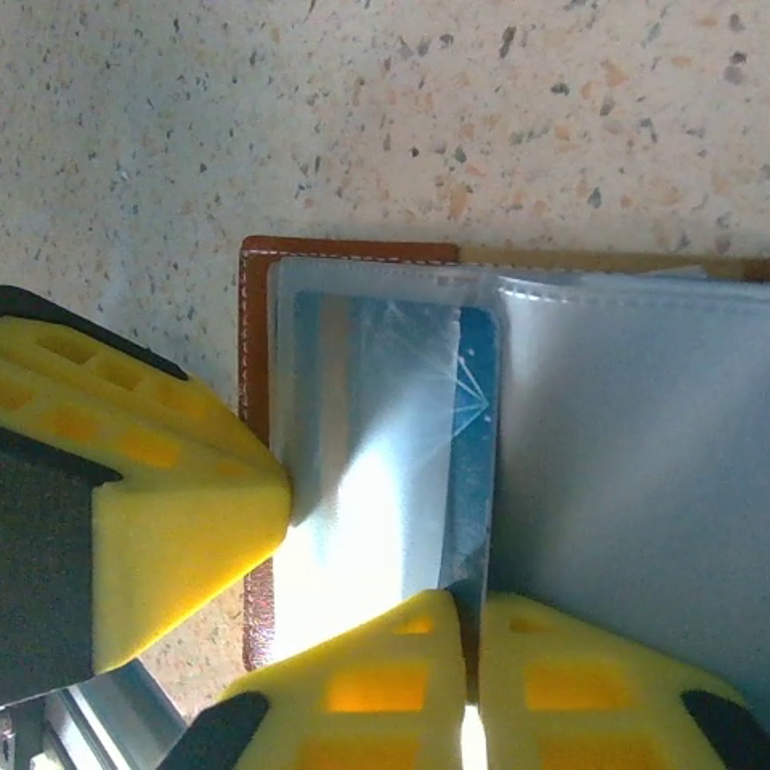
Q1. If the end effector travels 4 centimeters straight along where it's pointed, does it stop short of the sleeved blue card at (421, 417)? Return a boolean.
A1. false

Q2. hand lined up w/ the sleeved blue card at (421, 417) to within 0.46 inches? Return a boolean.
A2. false

